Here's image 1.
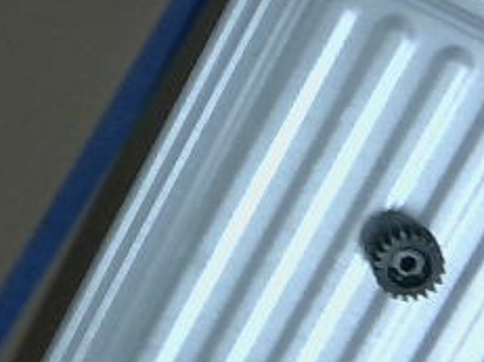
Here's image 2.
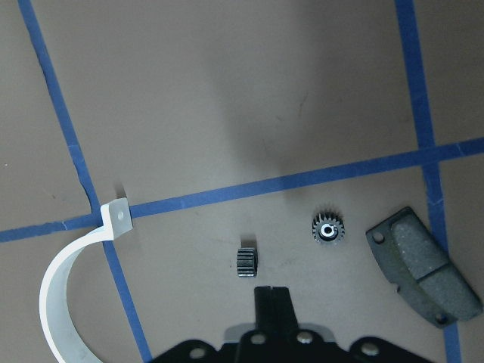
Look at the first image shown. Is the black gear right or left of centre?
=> Right.
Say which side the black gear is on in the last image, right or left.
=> Right.
